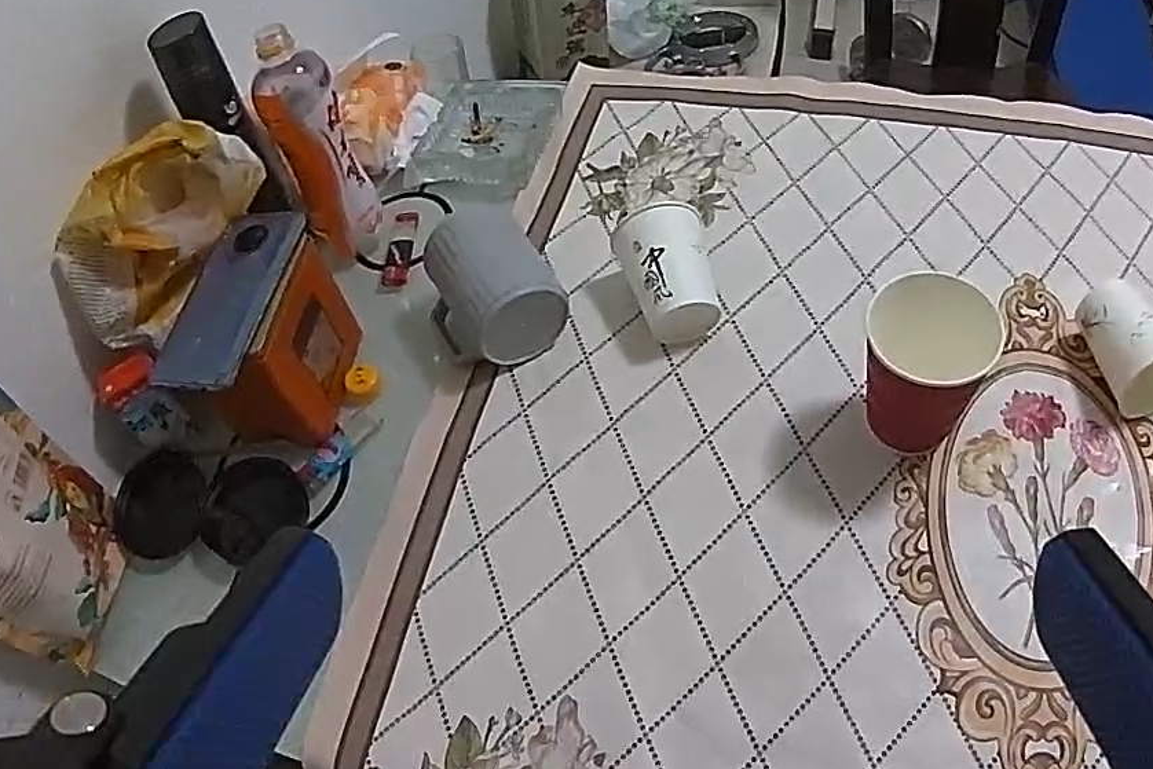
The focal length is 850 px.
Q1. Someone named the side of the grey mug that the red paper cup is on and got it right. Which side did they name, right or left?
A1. right

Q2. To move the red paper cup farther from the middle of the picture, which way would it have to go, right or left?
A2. right

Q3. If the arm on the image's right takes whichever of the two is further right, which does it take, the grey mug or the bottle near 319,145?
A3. the grey mug

